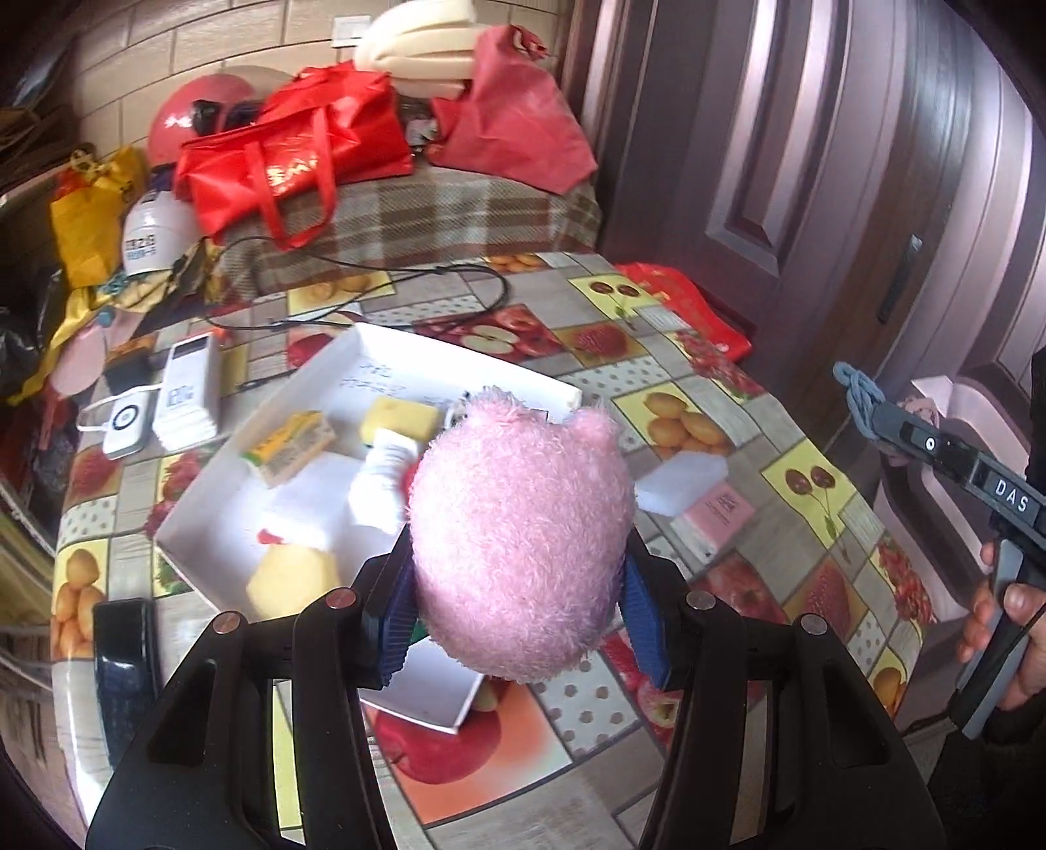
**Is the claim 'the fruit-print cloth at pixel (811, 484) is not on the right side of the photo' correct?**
No

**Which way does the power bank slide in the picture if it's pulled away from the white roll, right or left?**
Left

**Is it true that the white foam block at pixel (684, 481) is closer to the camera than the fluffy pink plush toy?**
No

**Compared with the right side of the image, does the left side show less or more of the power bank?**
More

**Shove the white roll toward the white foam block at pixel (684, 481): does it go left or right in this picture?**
Right

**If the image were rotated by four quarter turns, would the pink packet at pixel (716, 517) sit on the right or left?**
Right

